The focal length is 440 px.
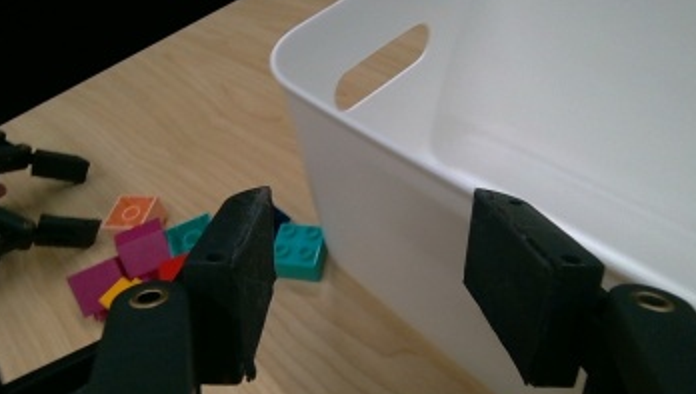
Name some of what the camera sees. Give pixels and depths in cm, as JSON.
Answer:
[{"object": "tub", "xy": [393, 179], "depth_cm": 15.4}]

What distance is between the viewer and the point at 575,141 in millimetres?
294

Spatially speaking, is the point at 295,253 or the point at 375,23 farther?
the point at 295,253

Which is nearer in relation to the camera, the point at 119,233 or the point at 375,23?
the point at 375,23

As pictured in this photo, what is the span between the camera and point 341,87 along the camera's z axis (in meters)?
0.426

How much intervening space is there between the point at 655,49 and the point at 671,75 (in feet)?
0.054

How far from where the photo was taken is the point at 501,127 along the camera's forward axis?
328mm

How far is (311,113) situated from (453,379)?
0.528ft

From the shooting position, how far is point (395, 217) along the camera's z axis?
172mm

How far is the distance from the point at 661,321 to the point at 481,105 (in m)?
0.279

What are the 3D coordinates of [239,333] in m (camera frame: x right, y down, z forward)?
(-0.019, 0.024, 0.076)

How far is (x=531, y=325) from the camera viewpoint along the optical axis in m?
0.079

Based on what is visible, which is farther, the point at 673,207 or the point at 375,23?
the point at 673,207

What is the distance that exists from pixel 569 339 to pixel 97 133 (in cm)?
46.2

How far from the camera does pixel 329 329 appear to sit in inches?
10.20

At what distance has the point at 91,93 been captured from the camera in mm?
477

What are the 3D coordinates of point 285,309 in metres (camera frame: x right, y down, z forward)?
(-0.040, 0.071, 0.271)

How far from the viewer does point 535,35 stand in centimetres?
27.3
